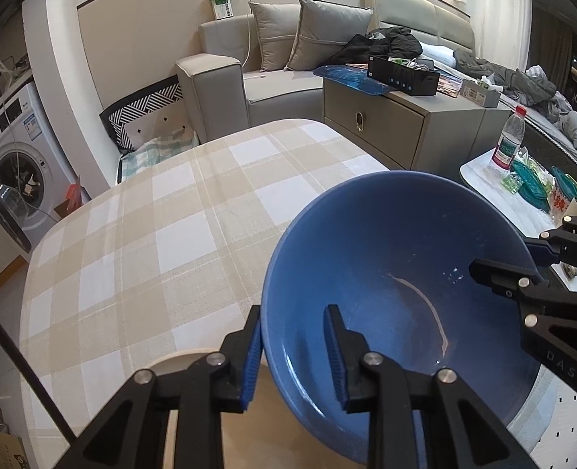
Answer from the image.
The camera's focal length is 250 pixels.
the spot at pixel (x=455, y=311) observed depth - 0.148 m
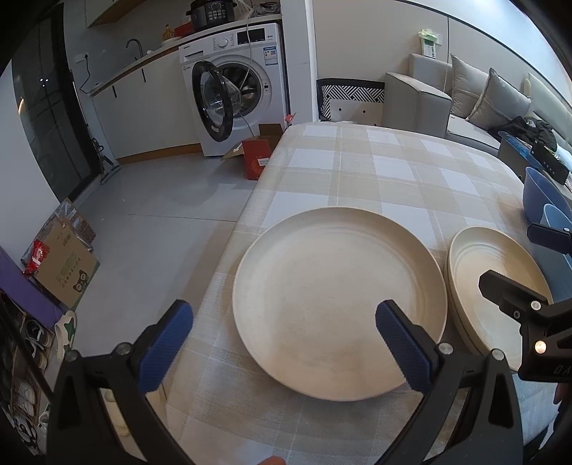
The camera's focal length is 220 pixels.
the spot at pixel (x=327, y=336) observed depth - 0.171 m
